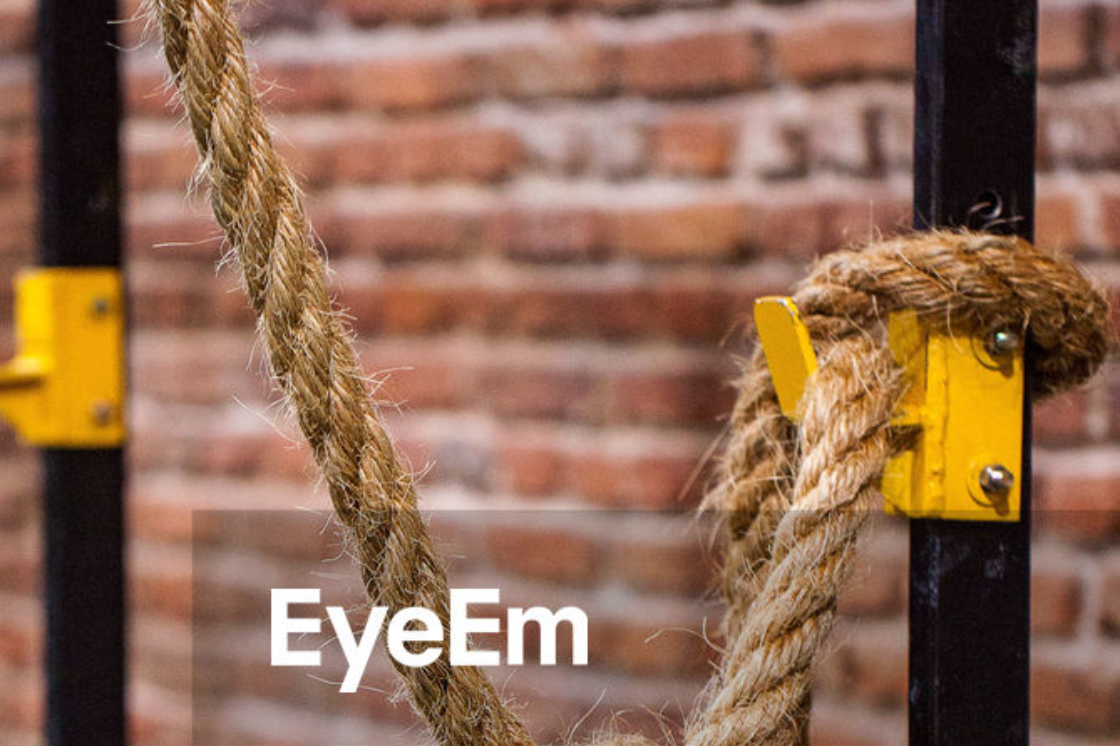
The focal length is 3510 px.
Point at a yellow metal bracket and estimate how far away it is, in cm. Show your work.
Location: (929, 412)
Opposite edges: (755, 305), (1020, 469)
Span in the image = √((1020 − 755)² + (469 − 305)²) = 312 px
Real span ≈ 14.0 cm
Distance = focal length × real span ÷ span in the image = 3510 × 14.0 ÷ 312 = 157.5 cm
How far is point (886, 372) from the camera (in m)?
1.578
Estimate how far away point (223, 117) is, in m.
1.555
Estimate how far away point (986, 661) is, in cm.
156.8
